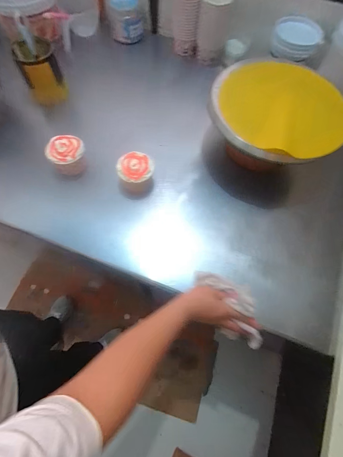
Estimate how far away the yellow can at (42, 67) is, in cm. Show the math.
Edges: (21, 39), (47, 106)
Physical size ≈ 18.0 cm
Apparent size = √((47 − 21)² + (106 − 39)²) = 72 px
Focal length ≈ 220 px
Depth = focal length × physical size / apparent size = 220 × 18.0 / 72 = 55.0 cm
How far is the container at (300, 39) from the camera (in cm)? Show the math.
Edges: (270, 39), (324, 39)
Physical size ≈ 14.4 cm
Apparent size = 324 − 270 = 54 px
Depth = focal length × physical size / apparent size = 220 × 14.4 / 54 = 58.7 cm
